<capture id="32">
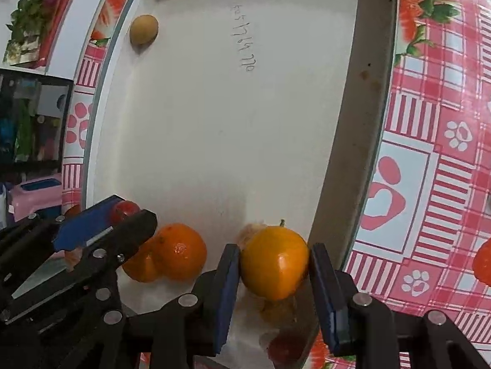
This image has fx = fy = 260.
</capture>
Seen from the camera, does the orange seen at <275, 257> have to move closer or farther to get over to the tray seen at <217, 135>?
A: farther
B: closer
A
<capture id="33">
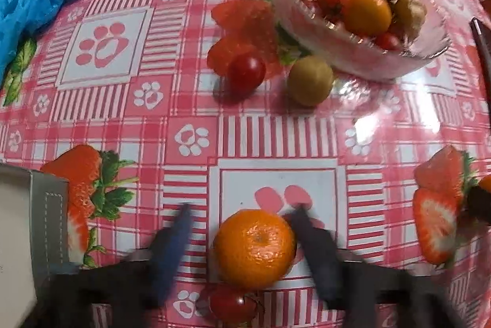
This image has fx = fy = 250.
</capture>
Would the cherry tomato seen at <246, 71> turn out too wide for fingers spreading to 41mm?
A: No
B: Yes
A
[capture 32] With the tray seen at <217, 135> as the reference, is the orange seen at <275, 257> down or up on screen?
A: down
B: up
A
